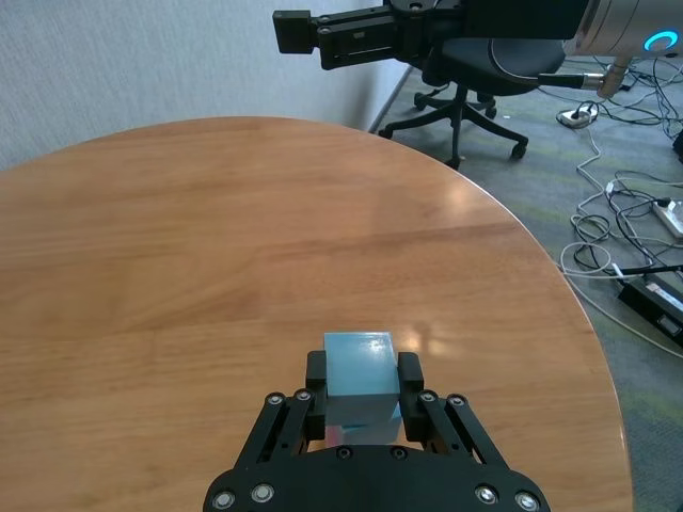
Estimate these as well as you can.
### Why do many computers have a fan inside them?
The fan moves air over hot parts such as the processor to keep them from overheating.

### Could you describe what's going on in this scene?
A black gripper is holding a light blue block above a round wooden table. Another robot arm with a glowing blue ring reaches in from the top right. Behind the table there is a black office chair and a tangle of cables on the floor.

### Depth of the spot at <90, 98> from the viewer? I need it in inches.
20.8

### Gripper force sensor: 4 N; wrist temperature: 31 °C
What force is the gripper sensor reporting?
The gripper force sensor is reporting 4 N.

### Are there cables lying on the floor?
Yes, there are.

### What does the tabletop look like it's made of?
It looks like wood, or a wood-grain finish.

